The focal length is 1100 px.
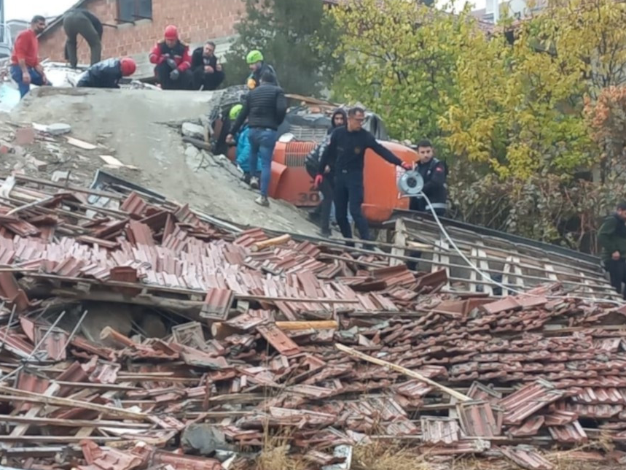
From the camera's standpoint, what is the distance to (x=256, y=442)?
722cm

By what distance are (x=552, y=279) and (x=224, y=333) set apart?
17.0ft

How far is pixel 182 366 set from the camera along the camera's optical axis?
8332mm

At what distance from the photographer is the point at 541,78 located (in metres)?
20.2

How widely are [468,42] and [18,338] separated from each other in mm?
14594

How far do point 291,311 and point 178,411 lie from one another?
2053mm

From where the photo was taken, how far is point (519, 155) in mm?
19731

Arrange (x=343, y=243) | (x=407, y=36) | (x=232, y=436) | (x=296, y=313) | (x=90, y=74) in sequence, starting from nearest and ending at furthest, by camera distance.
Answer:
(x=232, y=436), (x=296, y=313), (x=343, y=243), (x=90, y=74), (x=407, y=36)

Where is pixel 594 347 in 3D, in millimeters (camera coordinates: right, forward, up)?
(2405, 9336, -957)

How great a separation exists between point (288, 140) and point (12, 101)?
219 inches

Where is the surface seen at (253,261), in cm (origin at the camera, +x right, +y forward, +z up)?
(-58, 1081, -26)

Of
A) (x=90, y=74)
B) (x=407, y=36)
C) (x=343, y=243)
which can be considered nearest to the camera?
(x=343, y=243)

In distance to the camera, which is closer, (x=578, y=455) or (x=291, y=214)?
(x=578, y=455)

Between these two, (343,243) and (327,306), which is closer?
(327,306)

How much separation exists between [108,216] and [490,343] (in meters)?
4.26

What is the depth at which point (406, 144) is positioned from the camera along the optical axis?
55.1 feet

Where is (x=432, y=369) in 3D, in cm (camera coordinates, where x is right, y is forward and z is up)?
(93, 856, -105)

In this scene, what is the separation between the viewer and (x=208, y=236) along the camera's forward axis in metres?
11.5

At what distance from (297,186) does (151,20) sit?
17044mm

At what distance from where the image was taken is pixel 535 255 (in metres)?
14.0

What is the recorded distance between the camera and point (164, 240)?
1083 cm

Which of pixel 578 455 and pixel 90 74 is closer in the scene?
pixel 578 455

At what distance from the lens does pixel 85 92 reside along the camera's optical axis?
17403 millimetres
